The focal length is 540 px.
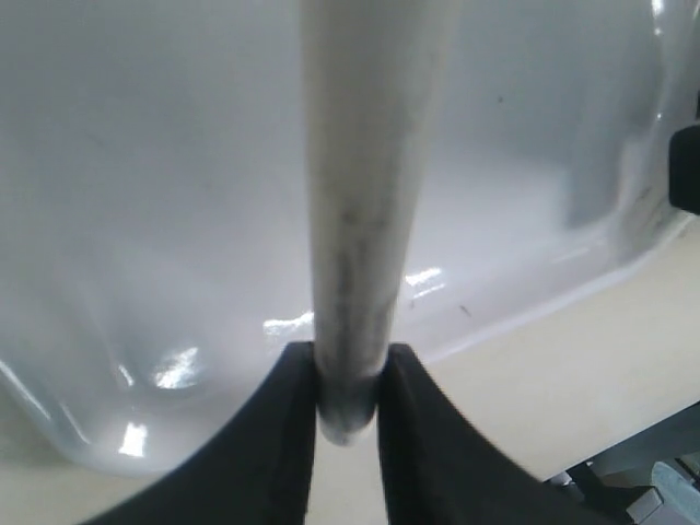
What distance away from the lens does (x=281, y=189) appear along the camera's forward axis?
4.55 inches

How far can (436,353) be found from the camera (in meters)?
0.183

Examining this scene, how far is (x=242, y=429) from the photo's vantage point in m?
0.081

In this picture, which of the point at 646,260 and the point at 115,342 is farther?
the point at 646,260

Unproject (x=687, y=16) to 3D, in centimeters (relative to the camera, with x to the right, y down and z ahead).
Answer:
(8.7, -5.6, 13.8)

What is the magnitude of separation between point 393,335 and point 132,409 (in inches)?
2.92

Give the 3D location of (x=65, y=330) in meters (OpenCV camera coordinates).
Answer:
(-0.058, 0.019, 0.112)

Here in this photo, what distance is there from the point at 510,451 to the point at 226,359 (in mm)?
183

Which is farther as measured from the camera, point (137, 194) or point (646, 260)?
point (646, 260)

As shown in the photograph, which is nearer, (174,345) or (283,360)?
(283,360)

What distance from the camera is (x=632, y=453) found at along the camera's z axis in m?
0.543

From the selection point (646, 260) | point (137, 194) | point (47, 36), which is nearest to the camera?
point (47, 36)

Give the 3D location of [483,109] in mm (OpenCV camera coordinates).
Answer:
(32, -30, 127)

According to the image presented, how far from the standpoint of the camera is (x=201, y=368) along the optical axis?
136 mm

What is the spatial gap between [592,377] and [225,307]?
7.82 inches

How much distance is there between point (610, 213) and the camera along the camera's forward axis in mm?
176

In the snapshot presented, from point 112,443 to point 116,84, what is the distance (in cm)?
9.0

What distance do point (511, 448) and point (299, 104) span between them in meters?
0.224

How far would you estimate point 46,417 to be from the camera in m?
0.122

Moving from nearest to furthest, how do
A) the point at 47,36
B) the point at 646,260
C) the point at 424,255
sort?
the point at 47,36
the point at 424,255
the point at 646,260

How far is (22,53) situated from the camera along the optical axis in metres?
0.081

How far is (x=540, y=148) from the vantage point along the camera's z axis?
0.143m
